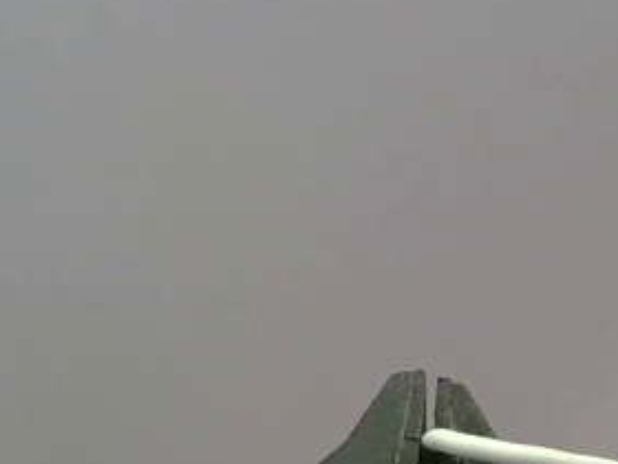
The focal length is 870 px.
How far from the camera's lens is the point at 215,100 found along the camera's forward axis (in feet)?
1.76

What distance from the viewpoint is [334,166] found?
568 mm

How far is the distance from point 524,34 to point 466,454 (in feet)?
1.77

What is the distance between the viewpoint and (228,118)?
542mm

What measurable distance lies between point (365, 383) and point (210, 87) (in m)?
0.22

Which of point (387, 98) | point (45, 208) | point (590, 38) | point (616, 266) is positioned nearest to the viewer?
point (45, 208)

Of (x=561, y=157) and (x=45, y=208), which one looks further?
(x=561, y=157)

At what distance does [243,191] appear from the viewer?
55.2 cm

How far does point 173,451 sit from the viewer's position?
0.56 metres

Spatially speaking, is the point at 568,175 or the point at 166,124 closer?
the point at 166,124

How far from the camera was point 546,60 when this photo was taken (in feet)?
1.99

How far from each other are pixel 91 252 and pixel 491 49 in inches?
11.49

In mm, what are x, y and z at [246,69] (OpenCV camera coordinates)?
(-36, -97, 540)

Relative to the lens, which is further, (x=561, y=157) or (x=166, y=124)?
(x=561, y=157)

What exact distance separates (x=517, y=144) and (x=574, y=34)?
0.295 ft

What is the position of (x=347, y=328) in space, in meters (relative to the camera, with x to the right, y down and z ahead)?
(0.027, 0.065, 0.588)

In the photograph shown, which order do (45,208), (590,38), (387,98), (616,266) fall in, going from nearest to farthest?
1. (45,208)
2. (387,98)
3. (590,38)
4. (616,266)

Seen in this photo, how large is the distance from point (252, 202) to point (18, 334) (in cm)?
15.6

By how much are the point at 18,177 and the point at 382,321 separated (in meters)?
0.24

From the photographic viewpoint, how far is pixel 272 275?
0.57m

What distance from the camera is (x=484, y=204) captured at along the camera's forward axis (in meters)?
0.61

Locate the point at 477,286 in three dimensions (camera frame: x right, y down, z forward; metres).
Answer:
(0.123, 0.039, 0.618)

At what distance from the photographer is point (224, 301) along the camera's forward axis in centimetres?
55.8
